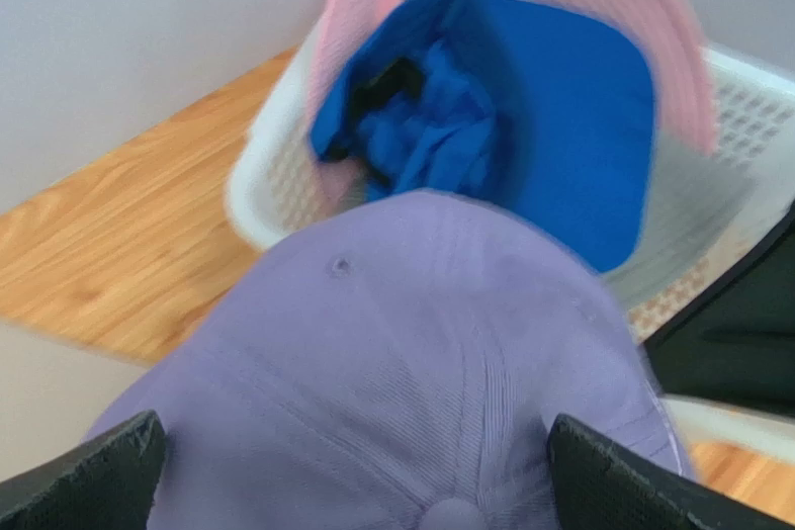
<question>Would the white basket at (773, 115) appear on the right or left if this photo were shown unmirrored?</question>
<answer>right</answer>
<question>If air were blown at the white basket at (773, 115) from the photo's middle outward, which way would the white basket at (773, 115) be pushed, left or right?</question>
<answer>right</answer>
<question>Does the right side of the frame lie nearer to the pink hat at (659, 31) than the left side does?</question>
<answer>yes</answer>
